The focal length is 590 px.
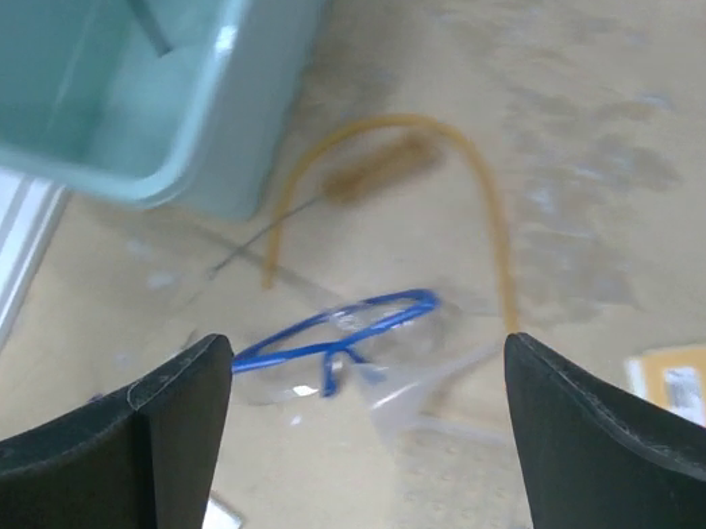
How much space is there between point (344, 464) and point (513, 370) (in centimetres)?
29.3

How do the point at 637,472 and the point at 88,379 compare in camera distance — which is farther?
the point at 88,379

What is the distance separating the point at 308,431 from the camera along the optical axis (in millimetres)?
416

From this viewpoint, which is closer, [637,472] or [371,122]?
[637,472]

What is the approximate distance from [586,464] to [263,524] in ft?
1.207

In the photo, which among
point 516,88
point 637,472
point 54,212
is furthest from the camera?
point 54,212

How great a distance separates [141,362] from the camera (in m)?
0.457

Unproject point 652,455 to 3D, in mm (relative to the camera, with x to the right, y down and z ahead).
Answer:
(38, 24, 71)

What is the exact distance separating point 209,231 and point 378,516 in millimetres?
246

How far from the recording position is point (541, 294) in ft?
1.296

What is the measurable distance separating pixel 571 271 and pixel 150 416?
349mm

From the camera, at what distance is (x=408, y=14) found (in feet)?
1.503

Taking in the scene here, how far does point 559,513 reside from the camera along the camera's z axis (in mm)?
104

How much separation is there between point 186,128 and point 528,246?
0.235 meters

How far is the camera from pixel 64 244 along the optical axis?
0.494 metres

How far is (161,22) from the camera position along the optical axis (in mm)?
509

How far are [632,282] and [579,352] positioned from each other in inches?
2.30

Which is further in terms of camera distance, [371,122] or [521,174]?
[371,122]

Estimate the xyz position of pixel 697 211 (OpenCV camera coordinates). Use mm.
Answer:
(229, -35, 381)

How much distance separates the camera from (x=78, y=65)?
476mm

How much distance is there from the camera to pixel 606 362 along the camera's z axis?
1.237 ft

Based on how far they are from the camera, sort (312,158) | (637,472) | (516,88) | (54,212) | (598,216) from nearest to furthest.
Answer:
(637,472) < (598,216) < (516,88) < (312,158) < (54,212)

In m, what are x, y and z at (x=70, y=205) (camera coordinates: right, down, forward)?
(-0.236, -0.049, 0.500)
